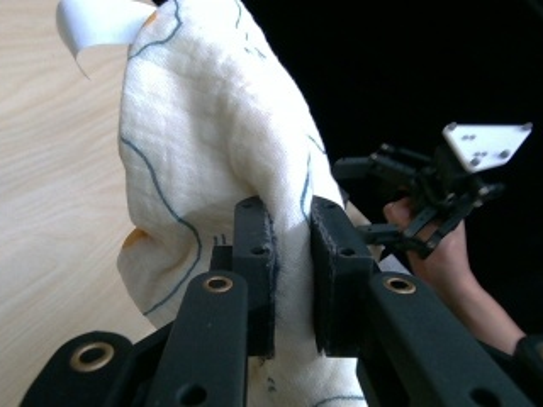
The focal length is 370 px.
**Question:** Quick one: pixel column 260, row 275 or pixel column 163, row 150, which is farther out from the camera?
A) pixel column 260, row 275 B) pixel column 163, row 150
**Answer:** B)

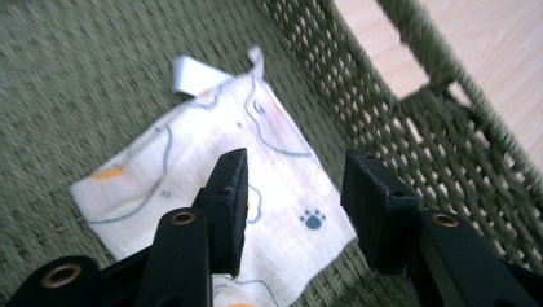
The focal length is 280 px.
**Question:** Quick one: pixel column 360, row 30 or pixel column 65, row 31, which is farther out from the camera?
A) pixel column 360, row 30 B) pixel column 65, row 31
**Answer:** A)

